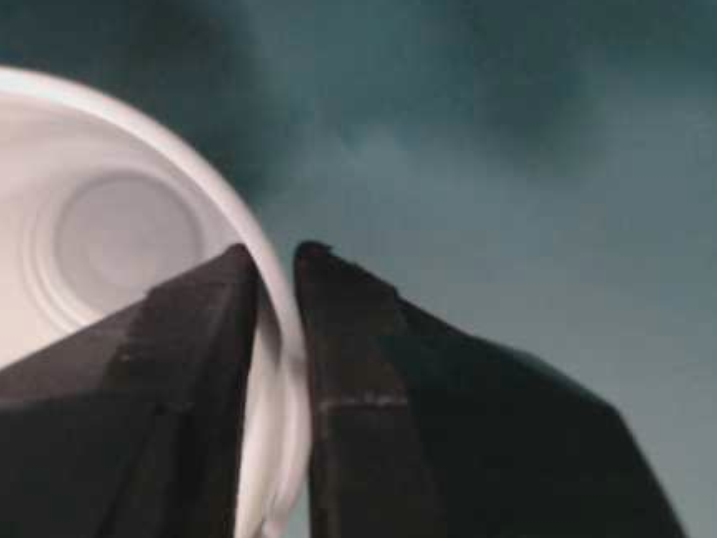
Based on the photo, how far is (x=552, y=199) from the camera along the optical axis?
192 millimetres

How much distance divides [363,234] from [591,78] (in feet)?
0.164

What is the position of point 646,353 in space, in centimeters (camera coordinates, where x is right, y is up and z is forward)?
(5.5, -1.6, 19.9)

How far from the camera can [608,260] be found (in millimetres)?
195

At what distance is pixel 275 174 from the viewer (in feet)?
0.635

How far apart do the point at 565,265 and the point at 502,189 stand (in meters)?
0.019

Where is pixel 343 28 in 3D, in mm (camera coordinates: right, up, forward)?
(-3, 43, 185)

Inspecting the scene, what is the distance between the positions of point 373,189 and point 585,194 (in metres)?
0.039

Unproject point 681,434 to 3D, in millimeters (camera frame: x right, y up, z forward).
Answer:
(63, -32, 203)

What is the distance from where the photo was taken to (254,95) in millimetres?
190

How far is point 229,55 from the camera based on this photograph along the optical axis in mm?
188

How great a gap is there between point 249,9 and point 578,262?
0.076m

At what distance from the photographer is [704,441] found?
0.203 metres

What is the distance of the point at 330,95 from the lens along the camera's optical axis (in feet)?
0.620

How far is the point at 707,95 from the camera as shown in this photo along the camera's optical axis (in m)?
0.185

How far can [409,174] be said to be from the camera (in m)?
0.192

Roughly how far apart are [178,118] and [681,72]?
0.299 ft

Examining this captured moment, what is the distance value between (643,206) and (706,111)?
2.0cm
